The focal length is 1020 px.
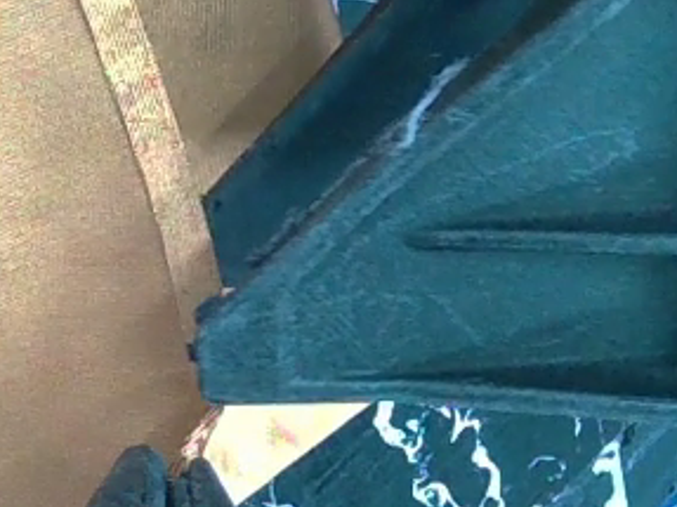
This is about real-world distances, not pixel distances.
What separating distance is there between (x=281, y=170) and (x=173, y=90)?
55mm

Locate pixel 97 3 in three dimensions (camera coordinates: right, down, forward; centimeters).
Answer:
(-5.0, -5.2, 21.1)

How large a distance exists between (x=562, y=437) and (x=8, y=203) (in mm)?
244

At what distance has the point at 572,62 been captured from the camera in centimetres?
13.3

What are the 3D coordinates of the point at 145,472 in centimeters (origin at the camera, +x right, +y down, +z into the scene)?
(-2.5, 2.8, 12.6)

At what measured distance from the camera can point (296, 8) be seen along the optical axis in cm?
24.1

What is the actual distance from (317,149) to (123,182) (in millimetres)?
61

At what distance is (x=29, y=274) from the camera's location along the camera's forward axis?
0.720 feet

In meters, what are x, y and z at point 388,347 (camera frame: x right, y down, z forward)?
(0.006, 0.013, 0.143)

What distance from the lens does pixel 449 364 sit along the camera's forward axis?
0.15 meters

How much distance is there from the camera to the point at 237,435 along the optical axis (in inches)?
10.46

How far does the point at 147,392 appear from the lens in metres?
0.25

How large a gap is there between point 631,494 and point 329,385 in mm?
327

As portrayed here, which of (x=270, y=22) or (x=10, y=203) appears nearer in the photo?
(x=10, y=203)

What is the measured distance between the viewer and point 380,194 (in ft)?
0.43

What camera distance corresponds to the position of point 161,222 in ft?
0.78

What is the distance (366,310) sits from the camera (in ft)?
0.46
